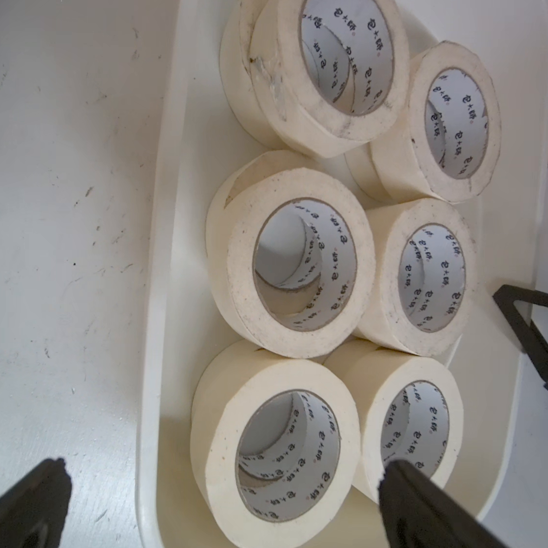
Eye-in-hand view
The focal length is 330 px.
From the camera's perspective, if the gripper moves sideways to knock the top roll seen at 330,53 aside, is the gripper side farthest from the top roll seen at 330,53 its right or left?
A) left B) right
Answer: A)
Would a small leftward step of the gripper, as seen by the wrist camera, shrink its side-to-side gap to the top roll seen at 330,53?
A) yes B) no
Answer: B)
